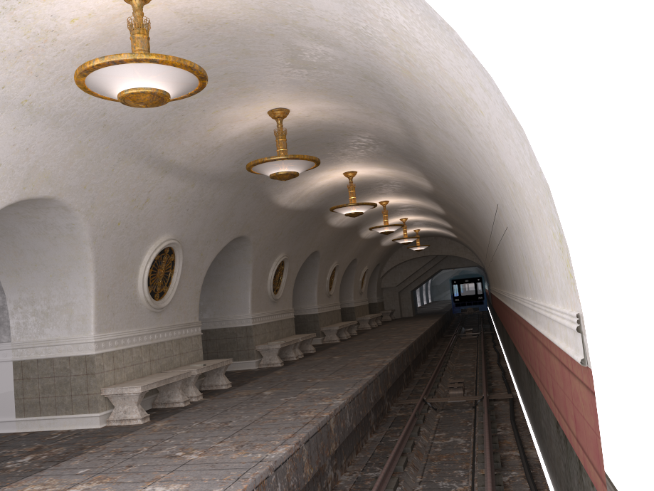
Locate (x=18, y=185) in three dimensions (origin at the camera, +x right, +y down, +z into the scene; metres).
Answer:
(-3.21, -0.63, 6.62)

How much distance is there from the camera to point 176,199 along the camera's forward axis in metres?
9.67

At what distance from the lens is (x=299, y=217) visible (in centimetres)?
1525

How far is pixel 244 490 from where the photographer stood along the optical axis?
16.3 feet

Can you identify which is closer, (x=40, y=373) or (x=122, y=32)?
(x=122, y=32)

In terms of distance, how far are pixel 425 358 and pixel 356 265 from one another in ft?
17.2

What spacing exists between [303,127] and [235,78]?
2.43 m

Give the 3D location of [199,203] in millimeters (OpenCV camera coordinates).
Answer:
(-2094, -685, 10402)

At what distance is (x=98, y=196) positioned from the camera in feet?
26.0

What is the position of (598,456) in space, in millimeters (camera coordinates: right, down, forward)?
(1345, 1046, 3111)

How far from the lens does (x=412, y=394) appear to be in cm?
1485

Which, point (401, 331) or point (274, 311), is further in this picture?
point (401, 331)

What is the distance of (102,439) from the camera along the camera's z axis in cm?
757

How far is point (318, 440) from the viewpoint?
717 cm

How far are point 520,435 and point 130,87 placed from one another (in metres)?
8.04

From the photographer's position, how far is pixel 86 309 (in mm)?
8551

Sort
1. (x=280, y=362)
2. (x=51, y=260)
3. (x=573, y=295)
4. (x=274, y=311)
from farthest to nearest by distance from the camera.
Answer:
(x=274, y=311)
(x=280, y=362)
(x=51, y=260)
(x=573, y=295)

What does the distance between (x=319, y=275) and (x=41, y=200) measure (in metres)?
13.3

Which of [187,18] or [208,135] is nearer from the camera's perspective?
[187,18]

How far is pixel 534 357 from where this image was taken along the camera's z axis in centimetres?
670

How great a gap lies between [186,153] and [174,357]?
3.70 m

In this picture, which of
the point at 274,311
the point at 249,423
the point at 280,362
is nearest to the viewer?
the point at 249,423

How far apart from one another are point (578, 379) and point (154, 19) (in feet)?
14.8
